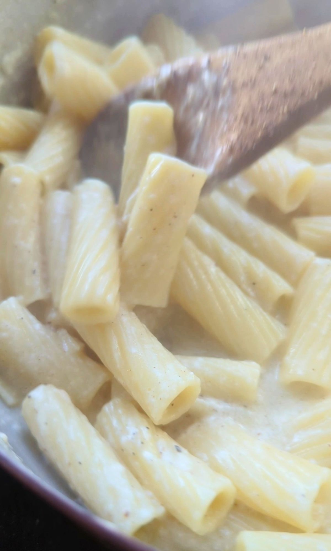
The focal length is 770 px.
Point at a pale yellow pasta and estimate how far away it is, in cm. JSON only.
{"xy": [158, 228], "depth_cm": 22.7}
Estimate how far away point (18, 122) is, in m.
0.270
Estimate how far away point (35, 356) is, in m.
0.219
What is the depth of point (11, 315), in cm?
22.2
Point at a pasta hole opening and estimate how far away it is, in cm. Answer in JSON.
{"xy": [180, 404], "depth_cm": 21.4}
